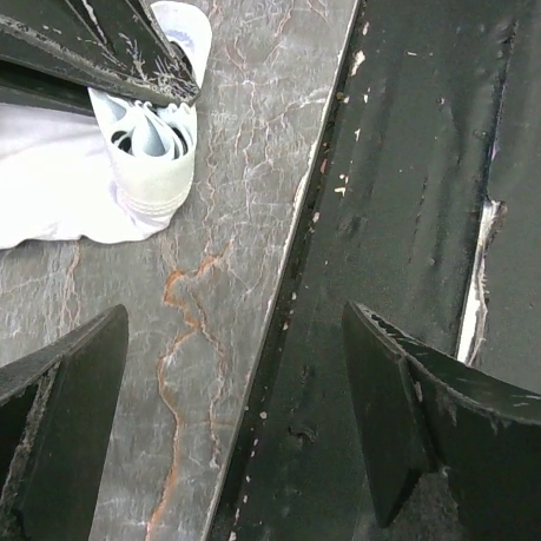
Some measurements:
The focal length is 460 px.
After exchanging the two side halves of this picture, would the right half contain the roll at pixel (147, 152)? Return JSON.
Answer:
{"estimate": "yes"}
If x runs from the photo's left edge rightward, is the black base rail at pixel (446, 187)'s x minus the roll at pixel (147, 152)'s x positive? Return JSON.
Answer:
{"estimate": "yes"}
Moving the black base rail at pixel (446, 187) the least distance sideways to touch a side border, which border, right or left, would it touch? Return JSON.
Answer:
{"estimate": "right"}
